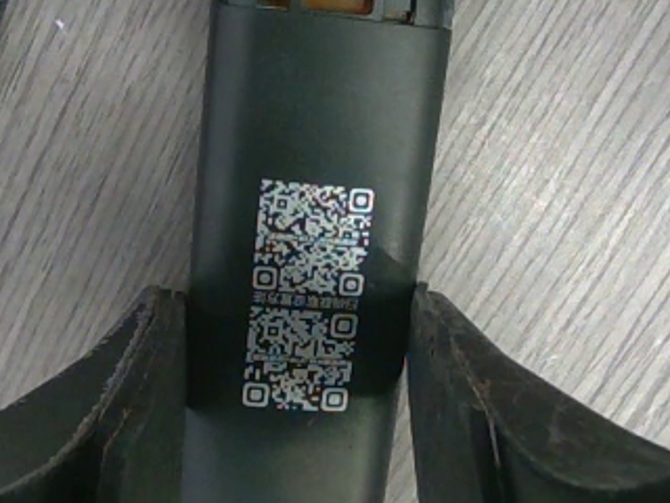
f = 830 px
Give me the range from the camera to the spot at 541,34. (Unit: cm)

14.3 centimetres

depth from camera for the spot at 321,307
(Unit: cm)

13.9 centimetres

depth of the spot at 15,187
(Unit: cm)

14.8 centimetres

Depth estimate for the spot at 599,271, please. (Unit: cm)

15.5 centimetres

